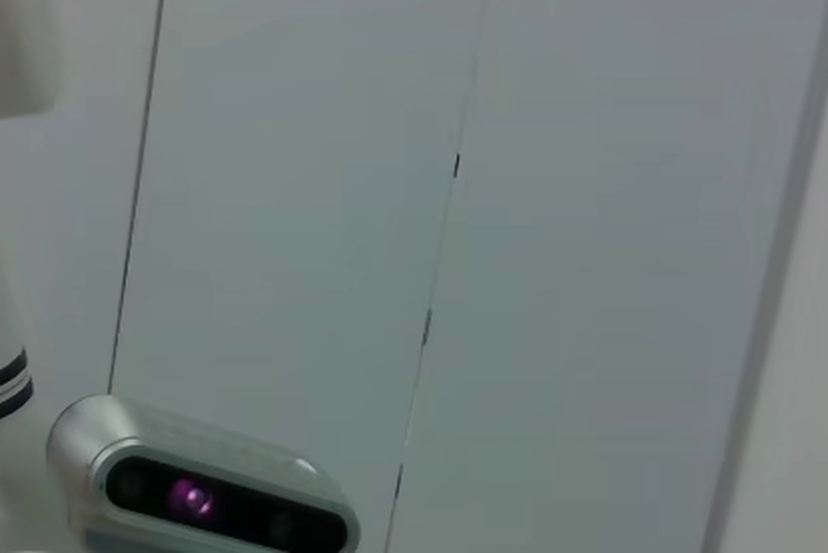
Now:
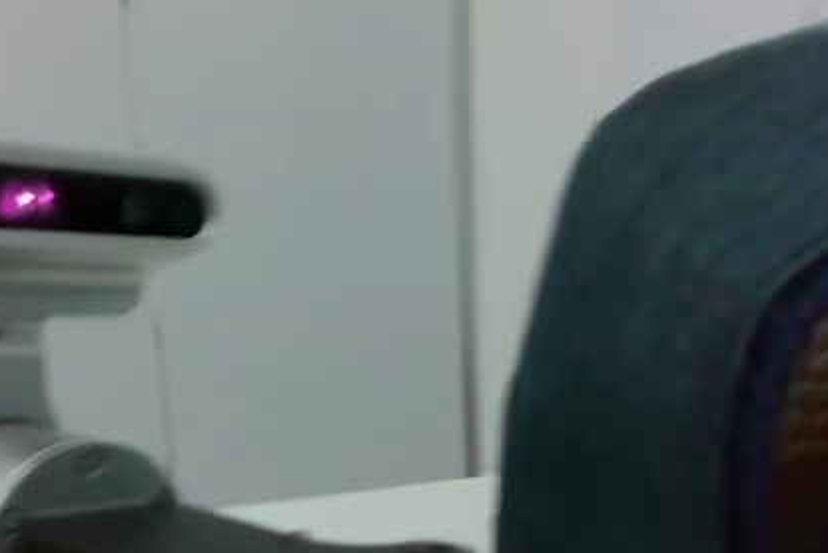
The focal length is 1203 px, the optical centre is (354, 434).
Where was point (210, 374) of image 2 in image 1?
[436, 540]
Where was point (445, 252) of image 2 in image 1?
[705, 491]
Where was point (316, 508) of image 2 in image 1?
out of view
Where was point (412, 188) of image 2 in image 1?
[687, 420]
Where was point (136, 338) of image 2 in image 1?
[377, 486]
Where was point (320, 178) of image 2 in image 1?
[597, 386]
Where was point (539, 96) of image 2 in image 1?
out of view
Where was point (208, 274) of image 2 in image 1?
[462, 446]
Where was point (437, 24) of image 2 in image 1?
[758, 272]
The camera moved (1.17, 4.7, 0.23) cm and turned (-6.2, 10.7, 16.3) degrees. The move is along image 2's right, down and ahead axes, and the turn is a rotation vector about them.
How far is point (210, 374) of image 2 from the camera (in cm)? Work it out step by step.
In image 1: (436, 540)
Lens distortion: small
Without the rotation = (436, 540) rotated by (6.2, -10.7, -16.3) degrees = (222, 416)
Disparity in y = 416 - 374 = 42 px
Pixels from centre = 416 - 434 = -18 px
Depth = (focal length * move down - pixels from centre * move ahead) / disparity = (1203 * 4.7 - (-18) * 0.23) / 42 = (5654.1 - (-4.14)) / 42 = 5658.24 / 42 = 134.7 cm
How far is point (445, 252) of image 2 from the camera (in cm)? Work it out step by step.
In image 1: (705, 491)
Lens distortion: small
Without the rotation = (705, 491) rotated by (6.2, -10.7, -16.3) degrees = (459, 296)
Disparity in y = 296 - 252 = 44 px
Pixels from centre = 296 - 434 = -138 px
Depth = (focal length * move down - pixels from centre * move ahead) / disparity = (1203 * 4.7 - (-138) * 0.23) / 44 = (5654.1 - (-31.74)) / 44 = 5685.84 / 44 = 129.2 cm
